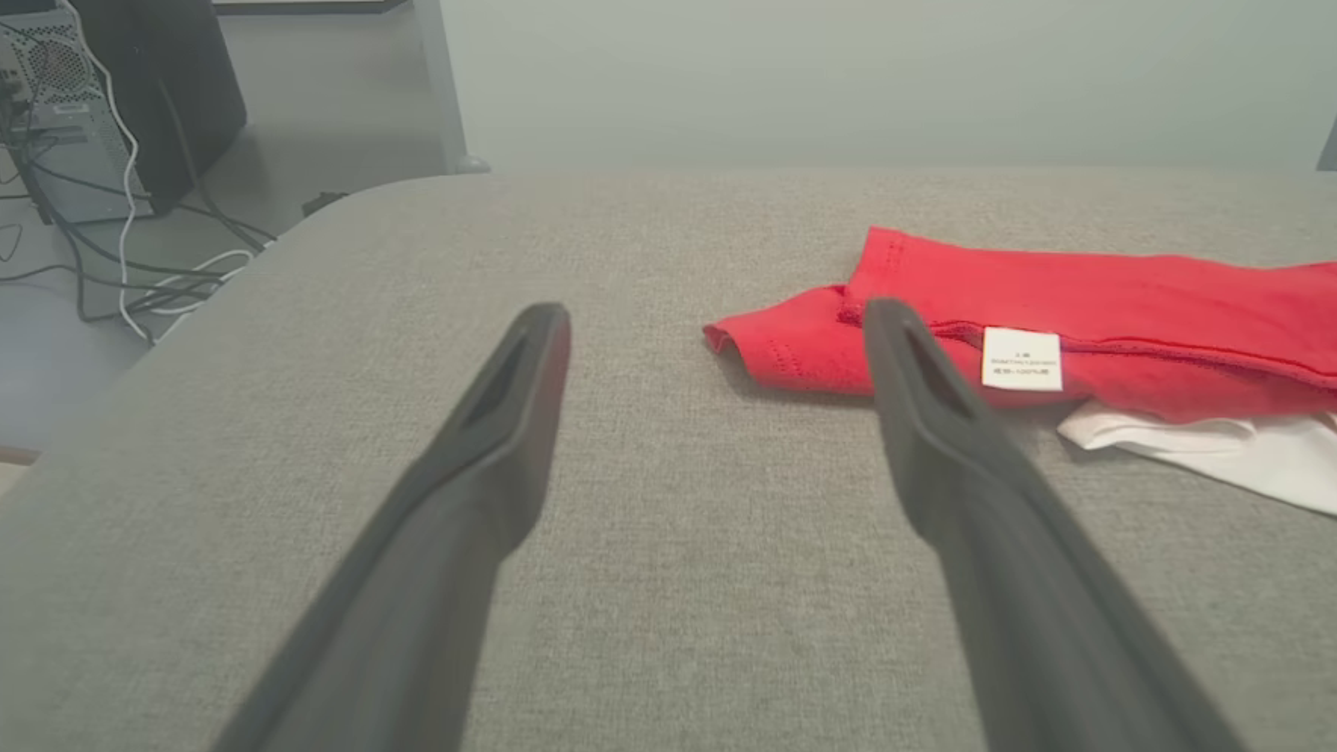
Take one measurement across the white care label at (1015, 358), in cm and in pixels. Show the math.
Actual size ≈ 2.7 cm
Endpoints: (984, 357), (1061, 361)
Apparent size = √((1061 − 984)² + (361 − 357)²) = 77 px
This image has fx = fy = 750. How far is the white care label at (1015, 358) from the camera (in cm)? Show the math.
Distance from the camera = focal length × actual size ÷ apparent size = 750 × 2.7 ÷ 77 = 26.3 cm
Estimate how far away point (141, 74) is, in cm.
125.8
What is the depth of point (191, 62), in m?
1.44
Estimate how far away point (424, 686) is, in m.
0.06
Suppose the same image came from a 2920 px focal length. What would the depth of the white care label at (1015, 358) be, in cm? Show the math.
Distance from the camera = focal length × actual size ÷ apparent size = 2920 × 2.7 ÷ 77 = 102.4 cm
